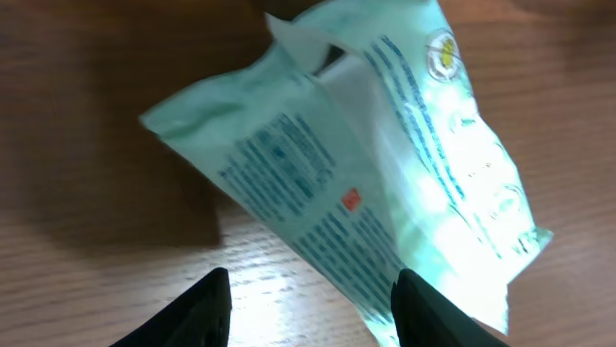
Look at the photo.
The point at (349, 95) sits 7.9 centimetres from the camera.
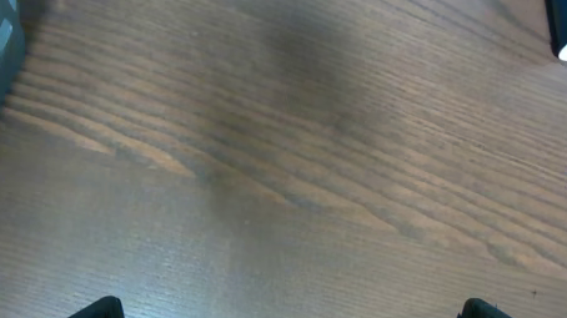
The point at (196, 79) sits 31.5 centimetres from the camera.
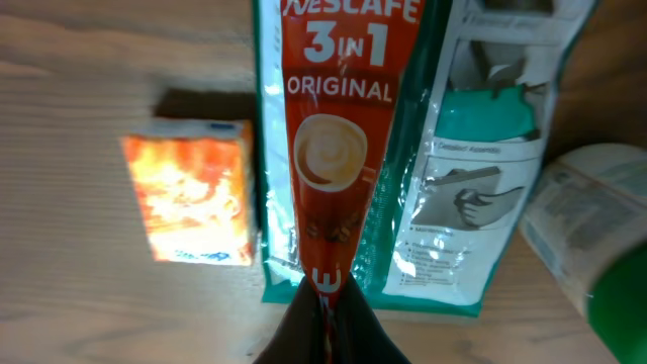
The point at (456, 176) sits 14.6 centimetres from the camera.
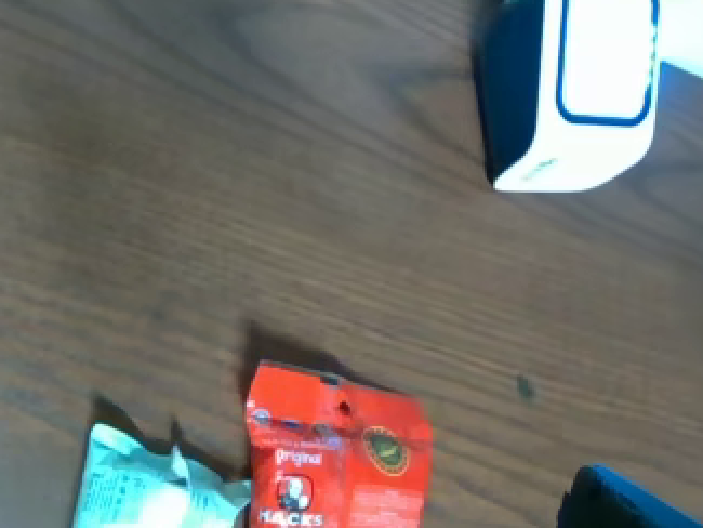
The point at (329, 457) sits 34.3 centimetres from the camera.
